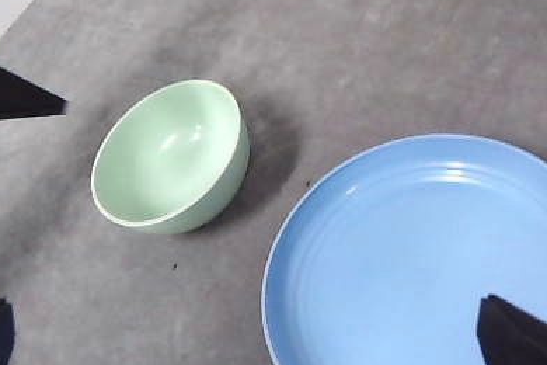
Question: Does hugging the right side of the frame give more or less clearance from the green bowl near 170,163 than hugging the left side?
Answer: more

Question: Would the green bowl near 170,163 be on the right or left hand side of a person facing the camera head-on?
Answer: right

